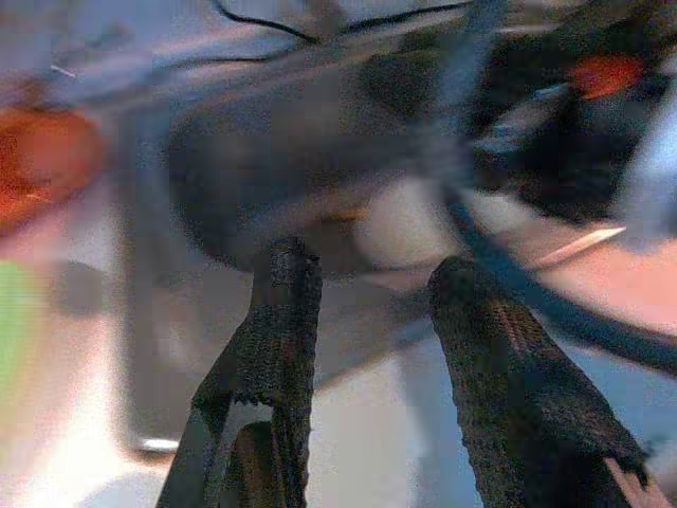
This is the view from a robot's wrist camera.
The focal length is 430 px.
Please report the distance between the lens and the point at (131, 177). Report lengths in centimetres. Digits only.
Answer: 33.4
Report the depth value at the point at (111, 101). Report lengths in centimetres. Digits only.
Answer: 47.8
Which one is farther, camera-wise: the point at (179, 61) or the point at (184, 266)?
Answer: point at (179, 61)
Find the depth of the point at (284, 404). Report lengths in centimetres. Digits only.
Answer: 6.1
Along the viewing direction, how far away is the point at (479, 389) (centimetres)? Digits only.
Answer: 7.1
